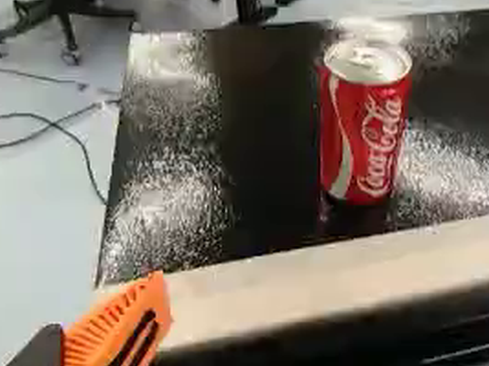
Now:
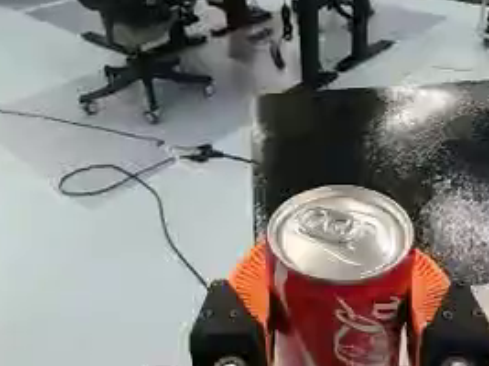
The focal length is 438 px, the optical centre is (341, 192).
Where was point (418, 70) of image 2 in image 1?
[358, 4]
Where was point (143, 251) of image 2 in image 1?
[69, 205]
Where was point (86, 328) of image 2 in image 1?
[10, 288]
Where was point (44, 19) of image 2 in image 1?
out of view
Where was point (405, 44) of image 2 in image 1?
out of view
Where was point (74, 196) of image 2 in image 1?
out of view
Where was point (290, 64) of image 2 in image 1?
out of view
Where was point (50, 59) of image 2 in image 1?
out of view
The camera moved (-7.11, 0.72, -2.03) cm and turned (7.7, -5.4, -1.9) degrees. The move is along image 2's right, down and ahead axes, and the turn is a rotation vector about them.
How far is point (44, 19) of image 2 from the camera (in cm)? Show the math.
Same point in image 1: out of view, so can't triangulate
Depth by eye ≈ 333.8 cm
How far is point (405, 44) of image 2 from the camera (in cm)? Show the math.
Same point in image 1: out of view, so can't triangulate
Depth by eye ≈ 300.5 cm
